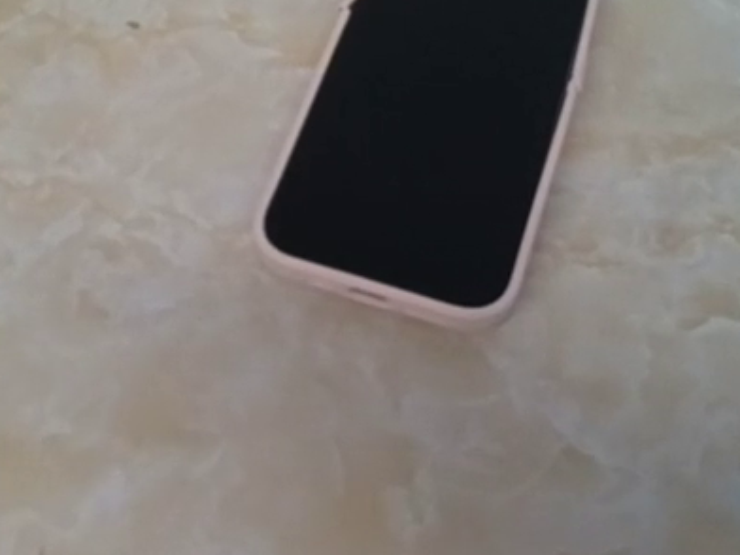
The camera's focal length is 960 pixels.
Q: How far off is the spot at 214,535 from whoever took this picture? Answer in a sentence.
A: Its depth is about 237 mm.
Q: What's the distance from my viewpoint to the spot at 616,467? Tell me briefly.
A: Roughly 252 mm from the viewpoint.
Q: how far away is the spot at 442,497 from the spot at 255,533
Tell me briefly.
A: Best guess: 49 mm.
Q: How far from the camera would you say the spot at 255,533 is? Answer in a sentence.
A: I'd estimate 238 mm.
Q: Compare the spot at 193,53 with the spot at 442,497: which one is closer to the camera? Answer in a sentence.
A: The spot at 442,497 is closest.
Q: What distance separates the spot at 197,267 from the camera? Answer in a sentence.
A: I'd estimate 270 mm.
